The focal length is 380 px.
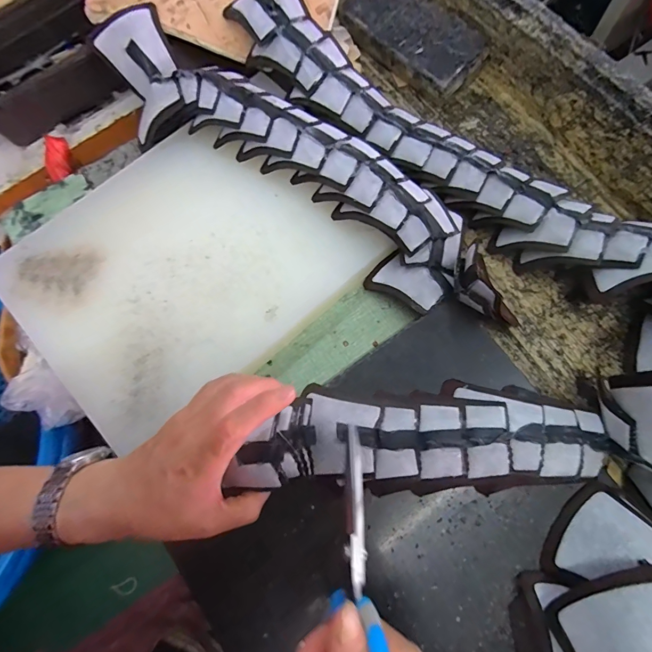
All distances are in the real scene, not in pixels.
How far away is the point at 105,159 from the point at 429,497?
0.483m

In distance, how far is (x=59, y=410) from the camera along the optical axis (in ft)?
1.321

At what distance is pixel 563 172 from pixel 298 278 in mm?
307

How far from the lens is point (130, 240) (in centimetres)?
40.2

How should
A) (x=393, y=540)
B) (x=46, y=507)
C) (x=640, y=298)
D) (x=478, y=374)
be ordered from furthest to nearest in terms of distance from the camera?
(x=640, y=298), (x=478, y=374), (x=393, y=540), (x=46, y=507)

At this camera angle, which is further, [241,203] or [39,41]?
[39,41]

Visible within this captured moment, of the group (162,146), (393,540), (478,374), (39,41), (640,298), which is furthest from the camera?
(39,41)

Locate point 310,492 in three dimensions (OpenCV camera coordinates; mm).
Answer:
(-10, 131, 289)

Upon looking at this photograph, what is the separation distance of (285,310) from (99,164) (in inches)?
11.23

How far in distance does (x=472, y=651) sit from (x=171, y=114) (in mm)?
538

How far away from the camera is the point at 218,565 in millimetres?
273

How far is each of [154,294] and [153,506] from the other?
20.4 centimetres

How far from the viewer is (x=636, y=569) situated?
20.0 cm

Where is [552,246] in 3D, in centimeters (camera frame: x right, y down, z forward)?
(20.4, -7.0, 32.7)

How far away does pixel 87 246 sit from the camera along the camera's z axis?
1.314 feet

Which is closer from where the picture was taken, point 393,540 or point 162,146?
point 393,540

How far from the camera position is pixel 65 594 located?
51.4 cm

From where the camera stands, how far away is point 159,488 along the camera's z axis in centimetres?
23.1

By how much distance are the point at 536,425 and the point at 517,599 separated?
12.5 cm

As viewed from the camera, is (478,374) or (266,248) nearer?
(478,374)

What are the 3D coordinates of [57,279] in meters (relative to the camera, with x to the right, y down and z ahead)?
(-0.246, -0.040, 0.389)

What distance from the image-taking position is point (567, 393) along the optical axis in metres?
0.319

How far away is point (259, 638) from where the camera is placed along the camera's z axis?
0.261 m
